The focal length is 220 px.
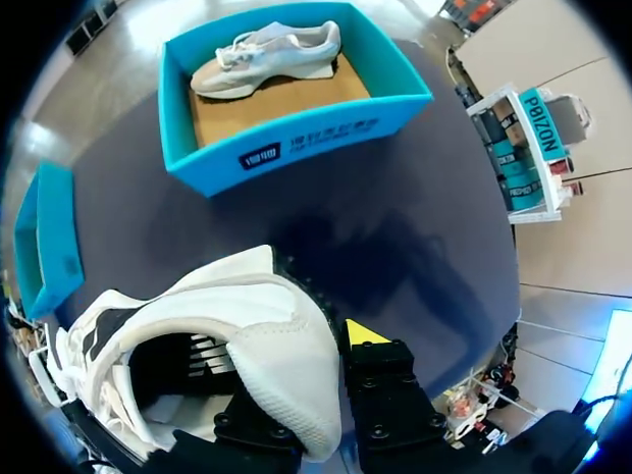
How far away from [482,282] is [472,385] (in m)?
1.859

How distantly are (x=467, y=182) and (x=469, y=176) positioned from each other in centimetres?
2.1

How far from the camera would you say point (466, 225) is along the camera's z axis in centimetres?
40.0

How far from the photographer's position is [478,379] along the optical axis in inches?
50.44

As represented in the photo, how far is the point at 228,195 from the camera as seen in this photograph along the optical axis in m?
0.331

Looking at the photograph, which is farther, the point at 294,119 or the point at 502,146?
the point at 502,146

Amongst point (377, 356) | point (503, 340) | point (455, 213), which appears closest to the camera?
point (377, 356)

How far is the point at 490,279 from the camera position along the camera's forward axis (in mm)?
413

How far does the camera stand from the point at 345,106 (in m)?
0.215

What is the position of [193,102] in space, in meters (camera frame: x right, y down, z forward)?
(-0.250, -0.267, 0.314)

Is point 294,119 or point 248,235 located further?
point 248,235

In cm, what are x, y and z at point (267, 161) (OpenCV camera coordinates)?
(-7.1, -11.0, 29.4)

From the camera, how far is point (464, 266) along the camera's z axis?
1.302 feet

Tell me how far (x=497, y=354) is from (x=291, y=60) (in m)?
2.618

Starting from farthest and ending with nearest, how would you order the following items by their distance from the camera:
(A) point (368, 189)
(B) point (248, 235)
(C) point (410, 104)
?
(A) point (368, 189), (B) point (248, 235), (C) point (410, 104)

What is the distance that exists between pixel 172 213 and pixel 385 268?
39.2 centimetres

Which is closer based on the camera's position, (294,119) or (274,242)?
(294,119)

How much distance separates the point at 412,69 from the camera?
0.238m

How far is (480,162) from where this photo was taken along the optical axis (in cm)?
41.7

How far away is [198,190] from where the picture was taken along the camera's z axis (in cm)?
27.4

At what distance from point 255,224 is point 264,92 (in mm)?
258

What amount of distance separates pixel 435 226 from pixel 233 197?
1.256 feet

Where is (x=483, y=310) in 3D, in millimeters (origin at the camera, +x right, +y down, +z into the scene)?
(433, 191, 409)
